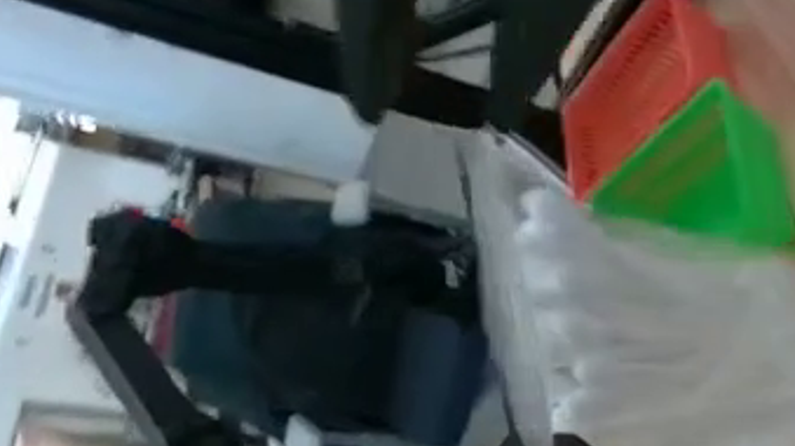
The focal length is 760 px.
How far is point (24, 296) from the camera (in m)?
4.788
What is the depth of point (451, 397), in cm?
176.3
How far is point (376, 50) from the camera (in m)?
0.149
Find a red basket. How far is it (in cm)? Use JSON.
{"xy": [683, 34], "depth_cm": 52.7}
